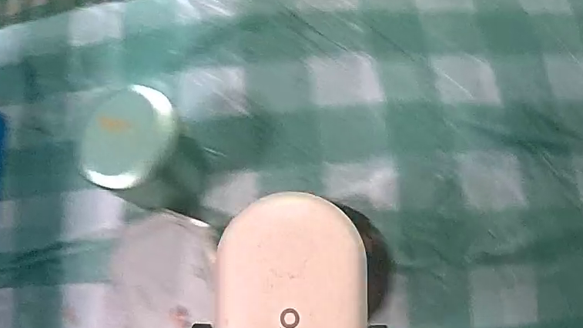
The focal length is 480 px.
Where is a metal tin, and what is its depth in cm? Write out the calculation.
Location: (135, 151)
Opposite edges: (122, 197), (171, 104)
Apparent size = √((171 − 122)² + (197 − 104)²) = 105 px
Physical size ≈ 4.0 cm
Depth = focal length × physical size / apparent size = 480 × 4.0 / 105 = 18.3 cm
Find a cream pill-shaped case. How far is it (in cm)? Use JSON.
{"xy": [289, 266], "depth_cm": 9.9}
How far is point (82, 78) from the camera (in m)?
0.242
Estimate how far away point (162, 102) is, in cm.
17.5
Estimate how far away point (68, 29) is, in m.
0.247
